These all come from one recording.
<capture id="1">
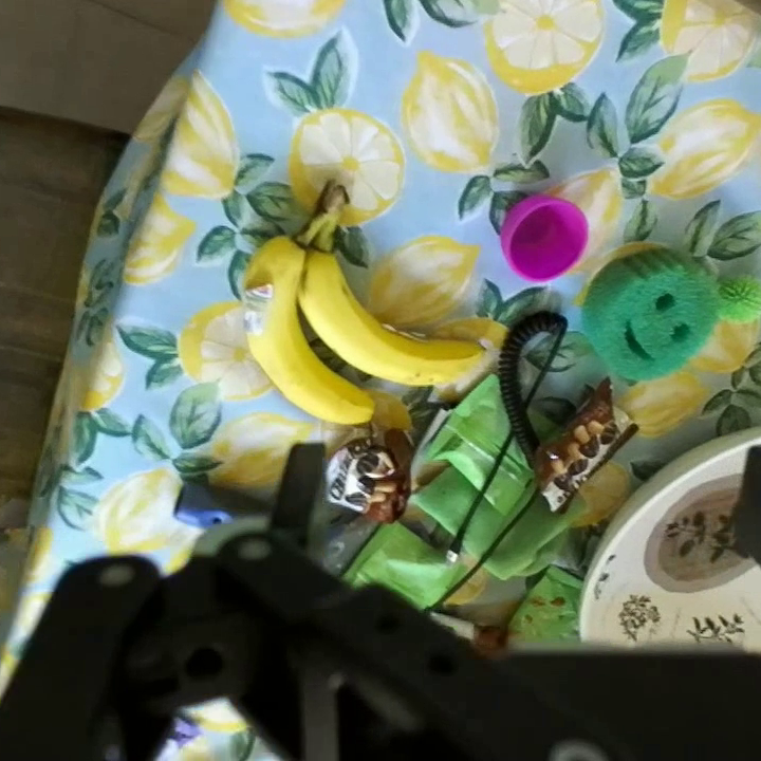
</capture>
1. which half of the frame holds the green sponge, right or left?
right
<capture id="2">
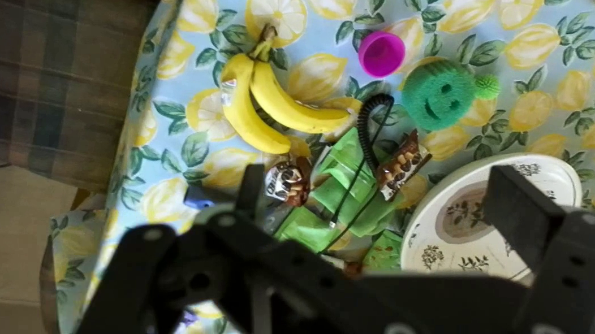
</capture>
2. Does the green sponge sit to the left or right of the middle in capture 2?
right
